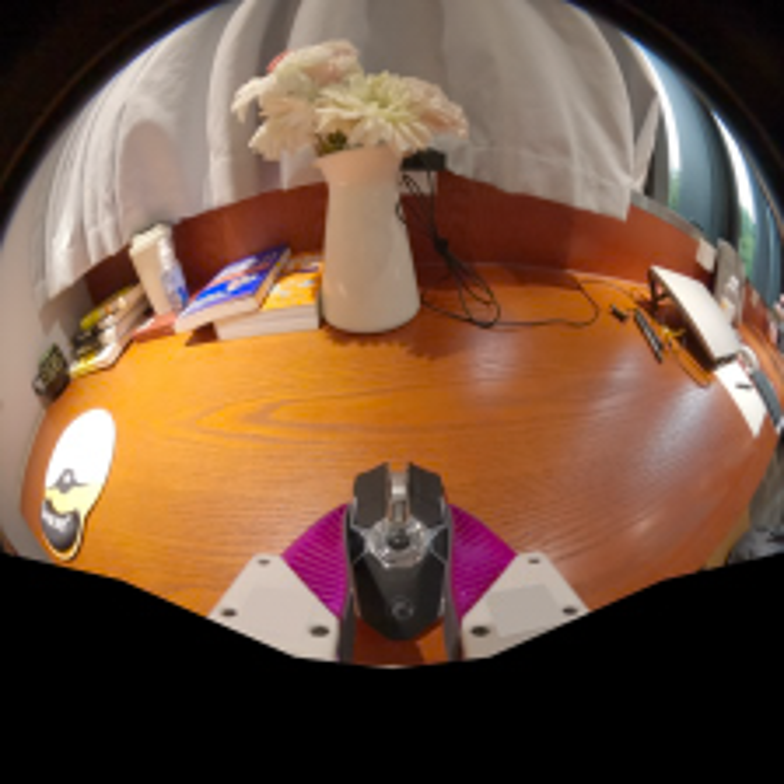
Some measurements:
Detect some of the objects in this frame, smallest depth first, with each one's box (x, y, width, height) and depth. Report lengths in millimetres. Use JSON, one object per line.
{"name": "white vase", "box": [315, 147, 105, 185], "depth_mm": 335}
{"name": "yellow book", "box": [214, 256, 108, 84], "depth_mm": 363}
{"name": "blue book", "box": [175, 245, 115, 87], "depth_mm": 369}

